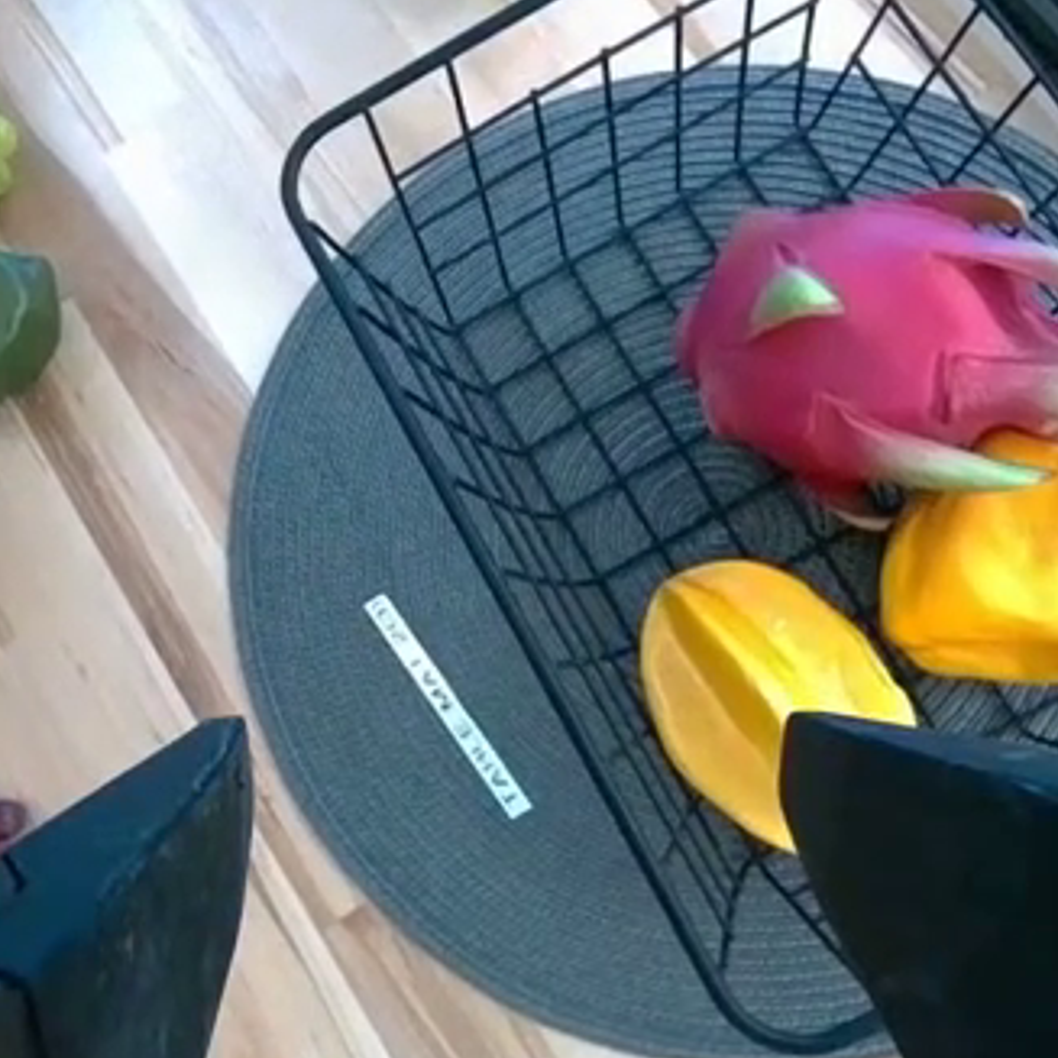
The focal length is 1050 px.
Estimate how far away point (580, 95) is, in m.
0.425
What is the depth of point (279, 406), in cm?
42.6
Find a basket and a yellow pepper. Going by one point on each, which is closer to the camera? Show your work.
Basket: pixel (797, 101), depth: about 40.2 cm
Yellow pepper: pixel (1020, 574), depth: about 31.0 cm
Comparison: 31.0 < 40.2
Closer to the camera: yellow pepper
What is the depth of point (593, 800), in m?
0.387
